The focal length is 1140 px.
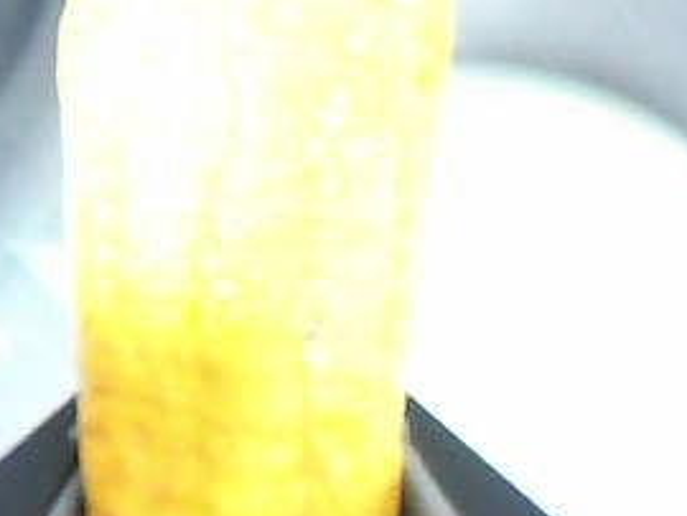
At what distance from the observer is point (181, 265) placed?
0.312 ft

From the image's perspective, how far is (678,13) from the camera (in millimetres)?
356

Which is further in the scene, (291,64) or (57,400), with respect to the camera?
(57,400)

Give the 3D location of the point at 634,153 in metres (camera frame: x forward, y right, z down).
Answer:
(0.334, 0.082, -0.030)

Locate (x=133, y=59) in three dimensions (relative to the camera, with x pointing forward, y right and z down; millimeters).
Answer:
(95, -18, -17)

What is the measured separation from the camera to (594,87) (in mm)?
354

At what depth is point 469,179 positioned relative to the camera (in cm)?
34.1

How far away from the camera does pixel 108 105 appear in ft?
0.315

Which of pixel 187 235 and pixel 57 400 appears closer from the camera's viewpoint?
pixel 187 235

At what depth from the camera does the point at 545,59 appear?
13.87 inches

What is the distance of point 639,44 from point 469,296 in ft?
0.305

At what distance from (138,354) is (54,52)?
241mm

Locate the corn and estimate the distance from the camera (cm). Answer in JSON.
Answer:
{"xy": [248, 326], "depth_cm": 9.6}

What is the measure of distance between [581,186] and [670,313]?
0.047 metres

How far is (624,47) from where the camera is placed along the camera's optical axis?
355mm

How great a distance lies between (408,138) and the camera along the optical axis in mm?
99

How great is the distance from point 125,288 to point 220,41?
0.074 ft
